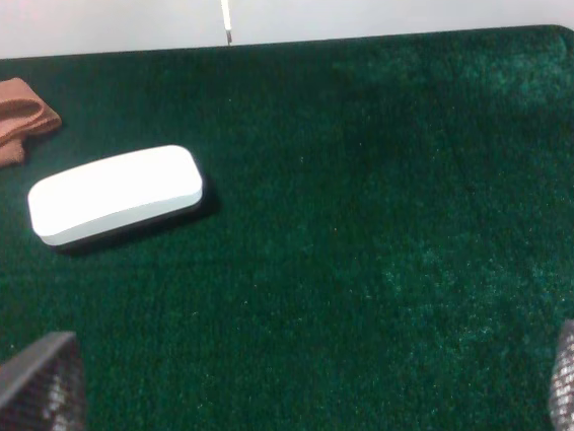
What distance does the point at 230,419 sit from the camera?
391 millimetres

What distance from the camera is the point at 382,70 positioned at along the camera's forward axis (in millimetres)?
630

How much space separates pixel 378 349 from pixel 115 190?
23.5cm

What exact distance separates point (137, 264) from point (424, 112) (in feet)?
0.98

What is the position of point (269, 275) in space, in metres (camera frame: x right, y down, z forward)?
(-0.013, 0.045, 0.463)

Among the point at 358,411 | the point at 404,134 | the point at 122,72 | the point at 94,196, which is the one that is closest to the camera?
the point at 358,411

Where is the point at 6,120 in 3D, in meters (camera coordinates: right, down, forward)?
(-0.251, -0.085, 0.563)

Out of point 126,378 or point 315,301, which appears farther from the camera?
point 315,301

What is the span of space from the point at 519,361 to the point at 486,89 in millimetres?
296

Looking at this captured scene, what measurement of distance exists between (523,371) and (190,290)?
0.24m

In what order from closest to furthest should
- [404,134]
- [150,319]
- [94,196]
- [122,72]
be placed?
[150,319], [94,196], [404,134], [122,72]

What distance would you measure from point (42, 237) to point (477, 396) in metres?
0.33

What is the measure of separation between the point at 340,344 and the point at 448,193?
0.562ft

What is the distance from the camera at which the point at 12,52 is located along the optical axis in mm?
687

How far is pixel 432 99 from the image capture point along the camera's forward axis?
0.60 metres

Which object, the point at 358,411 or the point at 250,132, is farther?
the point at 250,132

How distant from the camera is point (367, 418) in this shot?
0.39 m

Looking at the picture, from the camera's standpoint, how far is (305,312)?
1.445 feet

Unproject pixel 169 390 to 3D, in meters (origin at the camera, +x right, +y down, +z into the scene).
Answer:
(-0.076, 0.114, 0.405)

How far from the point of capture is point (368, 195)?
1.689 ft

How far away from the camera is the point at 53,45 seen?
685 mm

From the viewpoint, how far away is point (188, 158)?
1.674 feet

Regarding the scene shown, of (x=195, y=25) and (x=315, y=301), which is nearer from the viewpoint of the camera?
(x=315, y=301)
